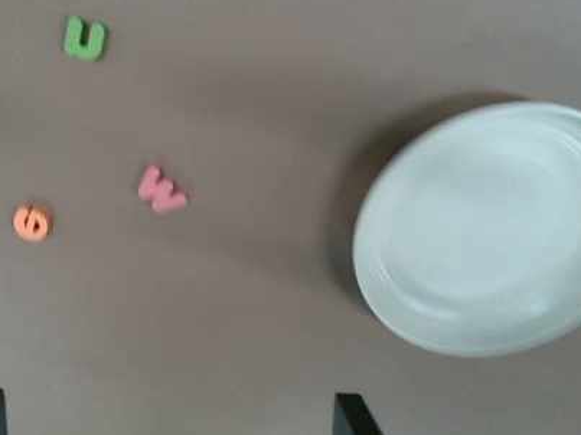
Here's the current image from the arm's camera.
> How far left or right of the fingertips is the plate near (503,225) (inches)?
8.9 in right.
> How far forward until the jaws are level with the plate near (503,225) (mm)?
Roughly 241 mm.
